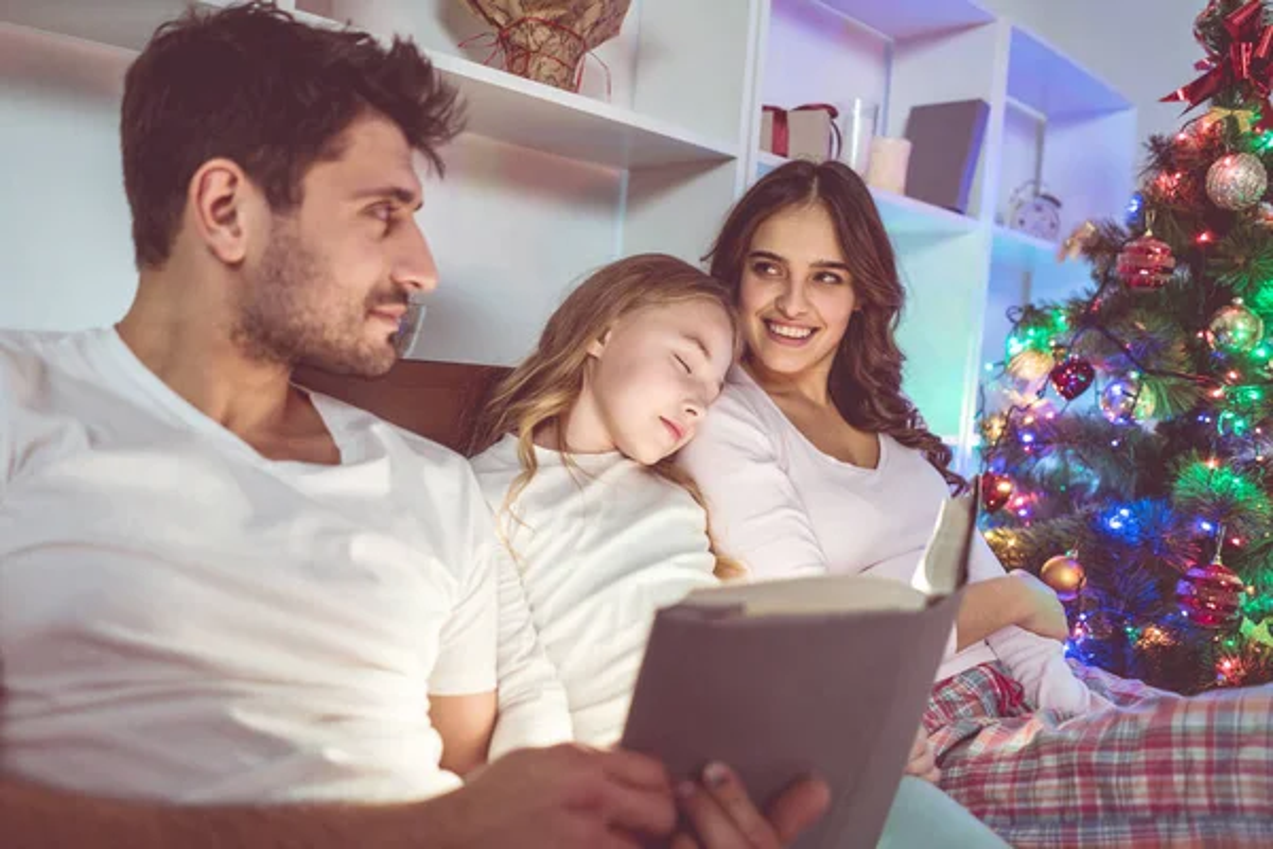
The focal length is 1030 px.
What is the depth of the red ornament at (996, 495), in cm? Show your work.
Endpoints: (991, 472), (991, 513)
Actual size ≈ 8.4 cm
Apparent size = 513 - 472 = 41 px
Depth = focal length × actual size / apparent size = 1030 × 8.4 / 41 = 211.0 cm
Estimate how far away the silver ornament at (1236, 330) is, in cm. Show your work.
Endpoints: (1208, 326), (1263, 326)
Actual size ≈ 9.8 cm
Apparent size = 1263 - 1208 = 55 px
Depth = focal length × actual size / apparent size = 1030 × 9.8 / 55 = 183.5 cm
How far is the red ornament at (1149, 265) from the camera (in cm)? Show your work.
Endpoints: (1115, 262), (1176, 263)
Actual size ≈ 11.3 cm
Apparent size = √((1176 - 1115)² + (263 - 262)²) = 61 px
Depth = focal length × actual size / apparent size = 1030 × 11.3 / 61 = 190.8 cm
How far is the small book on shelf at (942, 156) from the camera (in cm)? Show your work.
Endpoints: (959, 100), (959, 213)
Actual size ≈ 23.9 cm
Apparent size = 213 - 100 = 113 px
Depth = focal length × actual size / apparent size = 1030 × 23.9 / 113 = 217.8 cm
